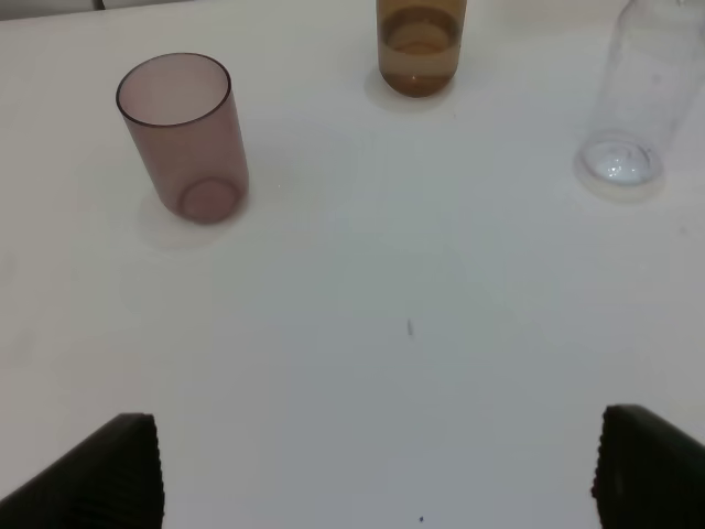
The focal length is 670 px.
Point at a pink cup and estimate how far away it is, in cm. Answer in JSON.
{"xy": [184, 135], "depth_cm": 37.0}
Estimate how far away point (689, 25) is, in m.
0.365
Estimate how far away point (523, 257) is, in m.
0.414
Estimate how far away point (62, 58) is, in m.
0.566
